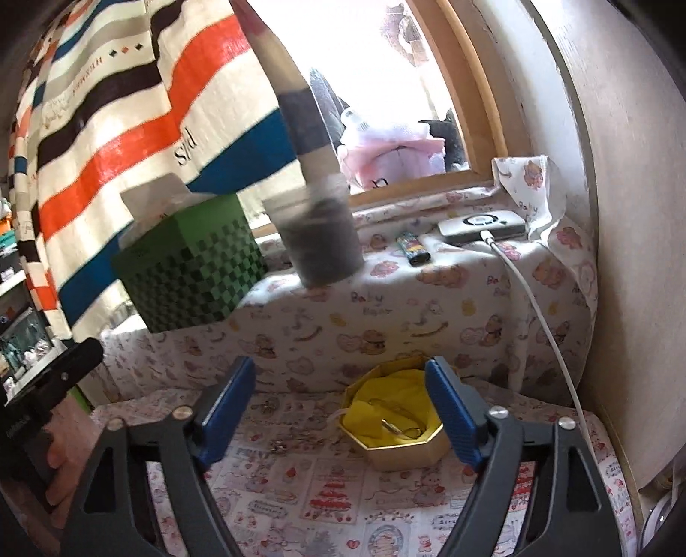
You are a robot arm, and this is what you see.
Q: What's the spatial distance between the point at column 426, row 294 and the point at column 408, row 389 (cm)? Roughly is fine. Don't use digits.
A: eleven centimetres
Q: The point at column 140, row 198 from the point at column 322, row 164, distance (cm)? Roughly is fine. Don't use digits.
A: twenty-seven centimetres
Q: Estimate the real-world distance between the point at column 552, row 280 and the point at column 488, row 351. (in cm) Roughly is fine. Don't use digits.
A: ten centimetres
